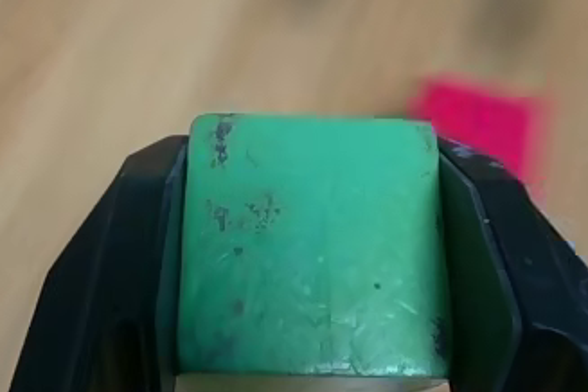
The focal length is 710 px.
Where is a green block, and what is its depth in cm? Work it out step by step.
Pixel: (313, 225)
Edge pixels: (313, 377), (320, 118)
Size in pixels = √((320 − 313)² + (377 − 118)²) = 259 px
Physical size ≈ 3.8 cm
Distance from the camera = focal length × physical size ÷ size in pixels = 710 × 3.8 ÷ 259 = 10.4 cm
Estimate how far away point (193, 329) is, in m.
0.096
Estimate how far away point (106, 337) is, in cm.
7.6
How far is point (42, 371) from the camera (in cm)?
7.2
